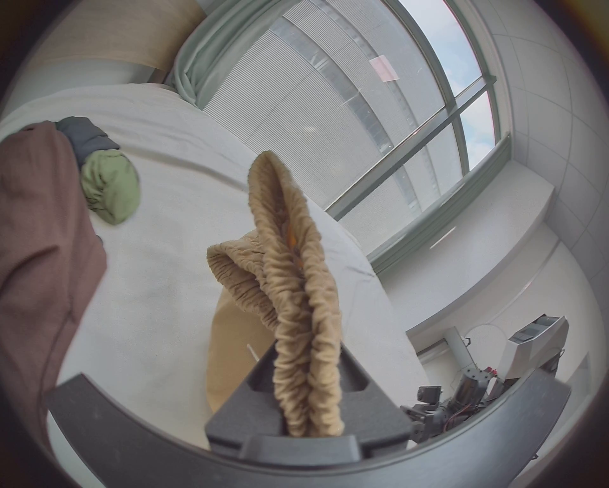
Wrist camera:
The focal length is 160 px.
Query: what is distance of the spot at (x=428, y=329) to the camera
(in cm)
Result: 180.8 centimetres
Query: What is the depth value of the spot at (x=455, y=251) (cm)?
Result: 148.3 centimetres
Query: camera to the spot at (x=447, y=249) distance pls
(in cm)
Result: 156.5 centimetres
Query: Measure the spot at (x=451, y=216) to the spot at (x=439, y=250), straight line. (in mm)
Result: 436 millimetres
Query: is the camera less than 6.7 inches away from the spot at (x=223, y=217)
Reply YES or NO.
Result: NO
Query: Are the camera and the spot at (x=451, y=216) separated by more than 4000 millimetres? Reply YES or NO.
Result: NO
